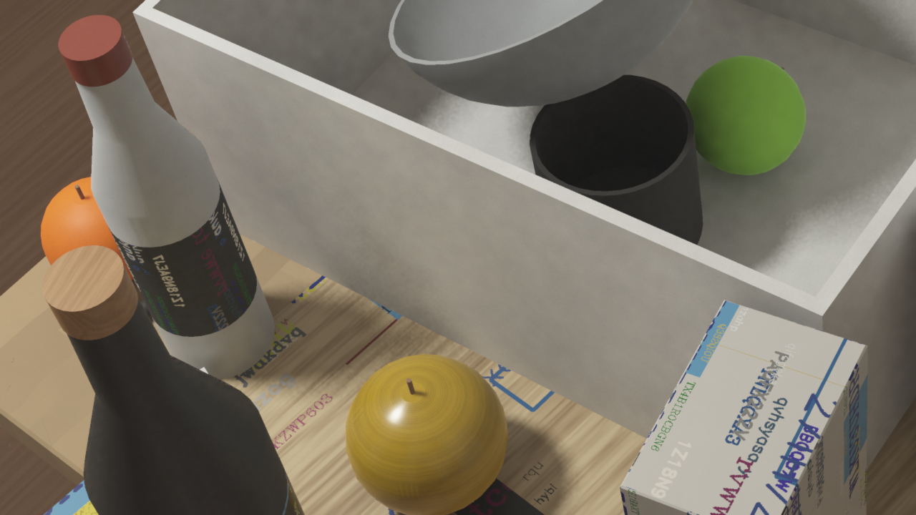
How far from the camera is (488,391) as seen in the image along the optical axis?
0.89 m

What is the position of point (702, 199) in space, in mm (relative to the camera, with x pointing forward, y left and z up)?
(1015, -136, 32)

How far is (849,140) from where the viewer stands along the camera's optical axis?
1.02 metres

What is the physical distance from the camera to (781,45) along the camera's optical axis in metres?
1.08

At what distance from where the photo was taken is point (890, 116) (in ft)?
3.38

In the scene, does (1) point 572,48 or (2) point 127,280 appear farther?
(1) point 572,48

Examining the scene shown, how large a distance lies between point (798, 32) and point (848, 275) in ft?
1.18

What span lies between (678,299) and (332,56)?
0.35 metres

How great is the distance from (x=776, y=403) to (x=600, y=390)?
0.20 meters

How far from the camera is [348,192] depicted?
934mm

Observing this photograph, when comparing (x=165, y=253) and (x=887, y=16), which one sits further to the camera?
(x=887, y=16)

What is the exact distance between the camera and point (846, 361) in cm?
73.0

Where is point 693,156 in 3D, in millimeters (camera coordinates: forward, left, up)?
(949, -122, 53)

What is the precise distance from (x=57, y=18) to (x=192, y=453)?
1629 millimetres

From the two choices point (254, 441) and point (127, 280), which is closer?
point (127, 280)

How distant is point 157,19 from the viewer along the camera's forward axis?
93.2 centimetres

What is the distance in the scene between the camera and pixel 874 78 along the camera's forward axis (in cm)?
105.1
